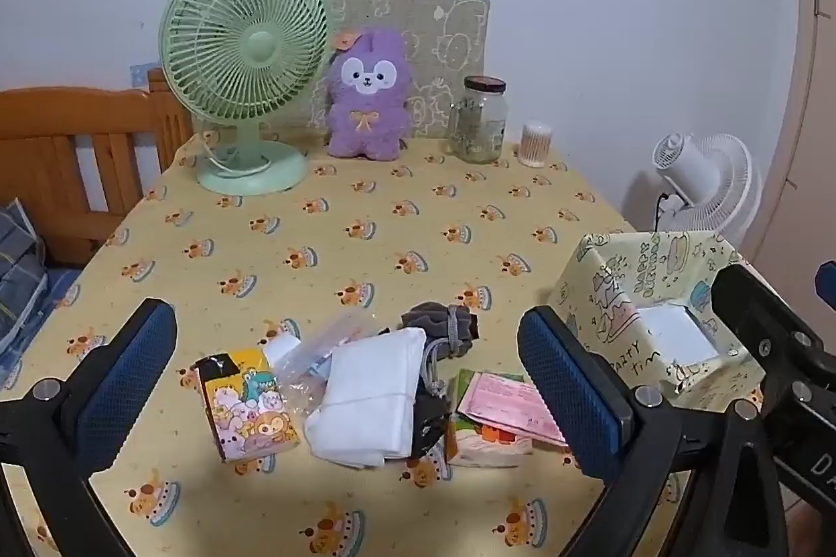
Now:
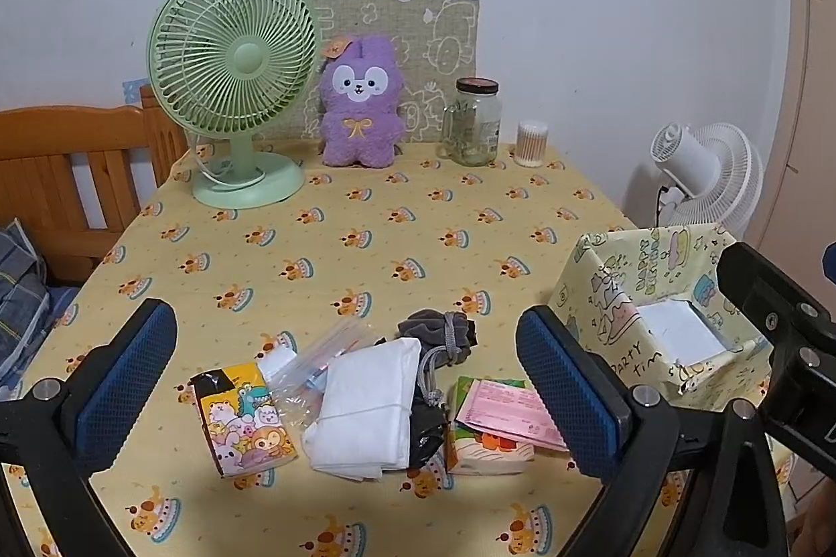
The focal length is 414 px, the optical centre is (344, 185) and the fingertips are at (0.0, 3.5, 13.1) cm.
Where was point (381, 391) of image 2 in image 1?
[385, 380]
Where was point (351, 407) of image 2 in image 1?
[354, 395]
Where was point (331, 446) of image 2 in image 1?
[333, 433]
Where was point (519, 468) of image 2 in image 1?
[517, 461]
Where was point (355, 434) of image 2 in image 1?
[358, 422]
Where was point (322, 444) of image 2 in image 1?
[324, 431]
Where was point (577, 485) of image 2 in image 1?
[573, 480]
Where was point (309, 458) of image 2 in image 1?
[311, 445]
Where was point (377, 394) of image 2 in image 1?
[381, 383]
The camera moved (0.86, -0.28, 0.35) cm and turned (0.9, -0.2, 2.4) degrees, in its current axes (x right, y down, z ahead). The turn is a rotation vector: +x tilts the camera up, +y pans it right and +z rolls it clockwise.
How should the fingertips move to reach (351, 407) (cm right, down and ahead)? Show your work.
In image 1: (354, 395)
Lens distortion: too large to triangulate
Estimated depth ≈ 22.8 cm
Right of the camera ≈ 0.4 cm
Down from the camera ≈ 13.6 cm
From the fingertips = (right, down, depth) − fingertips = (0.4, 13.6, 22.8) − (0.0, 3.5, 13.1) = (0.4, 10.1, 9.7) cm
Between the fingers? no
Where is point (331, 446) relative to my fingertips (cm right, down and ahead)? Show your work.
In image 1: (333, 433)
Lens distortion: too large to triangulate
Estimated depth ≈ 21.6 cm
Right of the camera ≈ -0.8 cm
Down from the camera ≈ 15.9 cm
From the fingertips = (right, down, depth) − fingertips = (-0.8, 15.9, 21.6) − (0.0, 3.5, 13.1) = (-0.8, 12.4, 8.5) cm
Between the fingers? no
